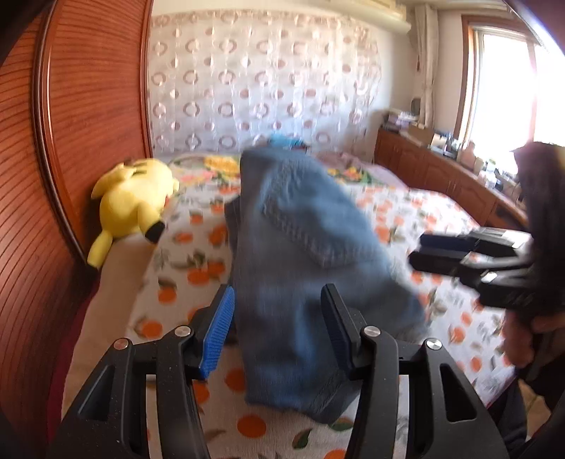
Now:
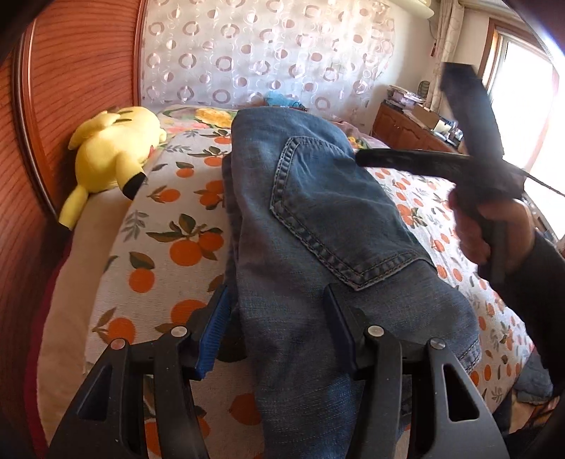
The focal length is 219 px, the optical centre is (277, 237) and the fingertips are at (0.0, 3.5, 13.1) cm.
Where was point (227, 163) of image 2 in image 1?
[230, 208]
